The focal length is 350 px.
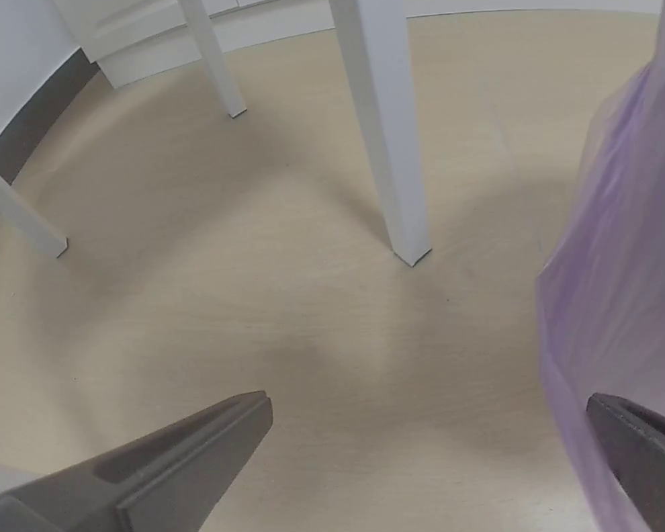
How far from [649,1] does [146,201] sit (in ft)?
3.202

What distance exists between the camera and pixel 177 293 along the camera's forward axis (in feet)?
1.160

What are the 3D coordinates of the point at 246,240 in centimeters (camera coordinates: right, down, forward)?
(-8.9, -2.5, 36.2)

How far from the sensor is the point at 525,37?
0.438 metres

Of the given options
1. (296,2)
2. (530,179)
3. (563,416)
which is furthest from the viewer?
(296,2)

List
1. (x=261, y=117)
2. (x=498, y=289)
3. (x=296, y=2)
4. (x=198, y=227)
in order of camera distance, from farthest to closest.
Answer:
(x=296, y=2) → (x=261, y=117) → (x=198, y=227) → (x=498, y=289)

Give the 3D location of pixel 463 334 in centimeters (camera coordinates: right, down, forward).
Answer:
(9.7, 5.4, 25.1)

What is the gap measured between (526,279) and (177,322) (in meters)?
0.319

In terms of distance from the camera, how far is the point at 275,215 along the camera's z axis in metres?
0.367

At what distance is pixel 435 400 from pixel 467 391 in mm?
23

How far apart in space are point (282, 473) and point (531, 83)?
51.5 centimetres

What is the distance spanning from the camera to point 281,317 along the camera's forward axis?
0.998 ft

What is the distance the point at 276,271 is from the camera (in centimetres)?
33.0

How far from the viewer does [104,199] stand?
0.494 meters

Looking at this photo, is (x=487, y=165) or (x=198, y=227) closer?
(x=487, y=165)

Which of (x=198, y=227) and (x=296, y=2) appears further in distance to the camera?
(x=296, y=2)

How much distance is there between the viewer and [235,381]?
0.288 m

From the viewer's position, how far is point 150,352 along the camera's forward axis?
1.076ft

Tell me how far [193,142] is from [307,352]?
14.91 inches

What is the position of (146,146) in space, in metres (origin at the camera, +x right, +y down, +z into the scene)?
(-0.313, -0.185, 0.537)

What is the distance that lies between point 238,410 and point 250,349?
0.212 meters

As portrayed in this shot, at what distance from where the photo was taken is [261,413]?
10.2 cm

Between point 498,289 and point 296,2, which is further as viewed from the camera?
point 296,2
